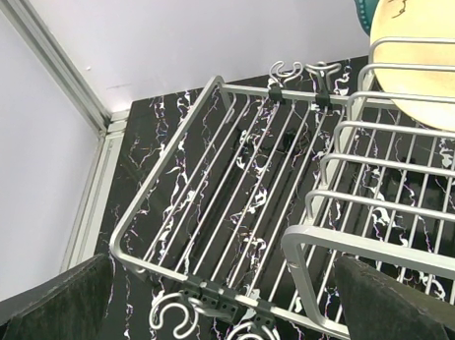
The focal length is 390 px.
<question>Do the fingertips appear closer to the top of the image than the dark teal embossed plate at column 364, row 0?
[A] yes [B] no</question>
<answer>[B]</answer>
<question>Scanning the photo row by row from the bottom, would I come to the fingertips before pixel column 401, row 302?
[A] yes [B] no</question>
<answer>[B]</answer>
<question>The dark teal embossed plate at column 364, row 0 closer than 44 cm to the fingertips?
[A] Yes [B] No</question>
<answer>[A]</answer>
